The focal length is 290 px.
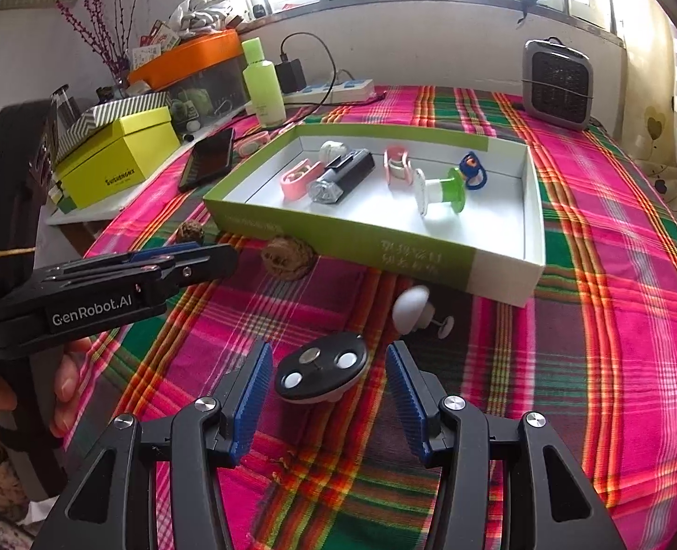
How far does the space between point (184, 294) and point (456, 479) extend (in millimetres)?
208

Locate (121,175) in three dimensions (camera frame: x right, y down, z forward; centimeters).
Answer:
(-39.5, -18.5, 39.1)

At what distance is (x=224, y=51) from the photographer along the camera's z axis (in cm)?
46.5

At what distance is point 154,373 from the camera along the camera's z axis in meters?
0.153

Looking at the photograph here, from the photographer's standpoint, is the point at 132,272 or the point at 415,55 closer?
the point at 132,272

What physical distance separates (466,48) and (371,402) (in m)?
0.666

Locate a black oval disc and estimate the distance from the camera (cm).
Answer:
[322,372], 11.8 cm

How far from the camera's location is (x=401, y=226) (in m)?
0.198

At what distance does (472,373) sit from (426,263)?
0.207 ft

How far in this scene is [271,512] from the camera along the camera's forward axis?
3.71 inches

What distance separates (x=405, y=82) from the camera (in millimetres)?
528

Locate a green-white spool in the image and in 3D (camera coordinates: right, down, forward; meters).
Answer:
[441,190], at (0.070, -0.058, 0.182)

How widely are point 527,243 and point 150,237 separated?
34.9 cm

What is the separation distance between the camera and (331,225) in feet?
0.538

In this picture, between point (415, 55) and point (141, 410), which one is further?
point (415, 55)

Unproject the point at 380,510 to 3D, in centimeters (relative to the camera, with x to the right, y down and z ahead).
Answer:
(1.9, 9.9, 9.0)

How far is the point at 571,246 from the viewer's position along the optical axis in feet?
0.515

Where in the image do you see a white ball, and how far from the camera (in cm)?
(411, 311), 13.0 cm

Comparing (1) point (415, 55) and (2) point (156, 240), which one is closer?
(2) point (156, 240)

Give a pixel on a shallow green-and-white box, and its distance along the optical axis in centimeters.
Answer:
(352, 239), 16.5 centimeters

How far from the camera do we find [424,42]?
0.442 meters
